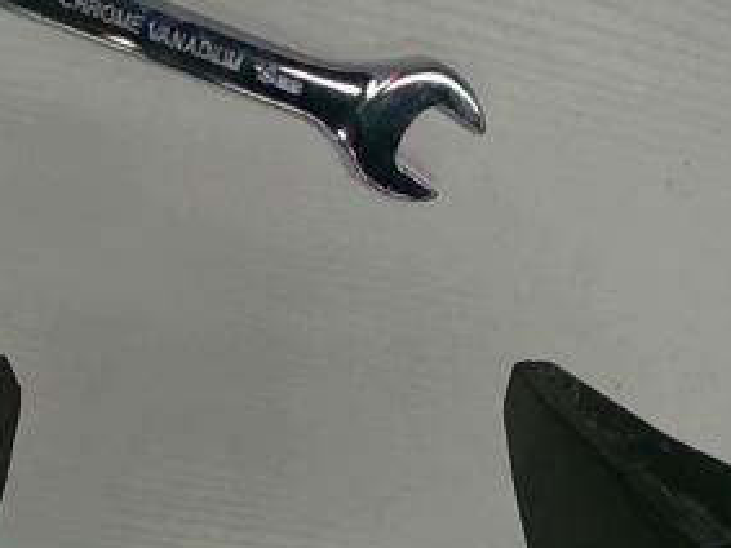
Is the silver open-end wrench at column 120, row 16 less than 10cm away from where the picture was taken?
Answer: No
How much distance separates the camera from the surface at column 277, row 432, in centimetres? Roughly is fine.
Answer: 30
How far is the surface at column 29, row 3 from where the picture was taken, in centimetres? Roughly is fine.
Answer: 23
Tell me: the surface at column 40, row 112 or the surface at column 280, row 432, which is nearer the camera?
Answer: surface at column 40, row 112
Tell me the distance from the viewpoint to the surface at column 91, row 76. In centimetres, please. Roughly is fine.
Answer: 24
